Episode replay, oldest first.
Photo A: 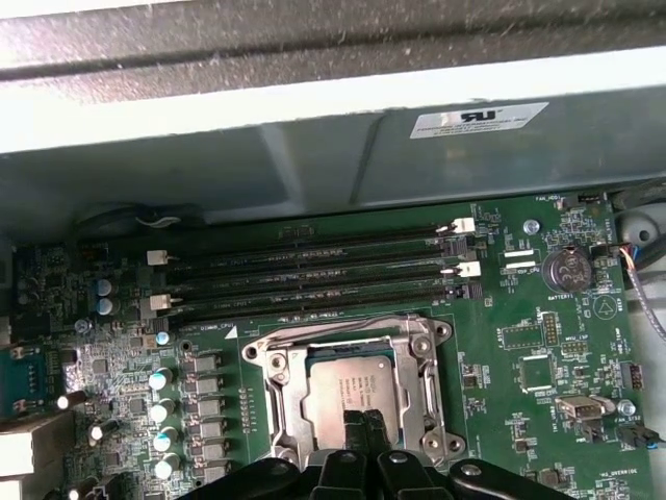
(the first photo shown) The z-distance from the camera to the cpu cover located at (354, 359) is 19.4 centimetres.
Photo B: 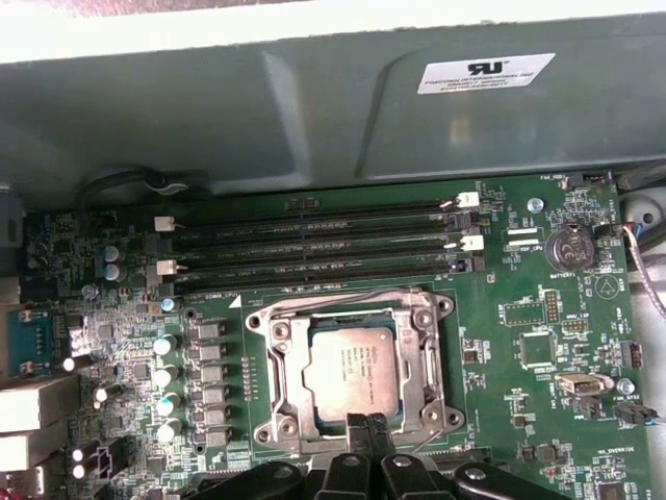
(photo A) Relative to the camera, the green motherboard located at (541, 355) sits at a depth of 20.4 centimetres.
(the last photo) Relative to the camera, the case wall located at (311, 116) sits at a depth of 12.2 centimetres.
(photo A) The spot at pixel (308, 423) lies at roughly 19.3 centimetres from the camera.
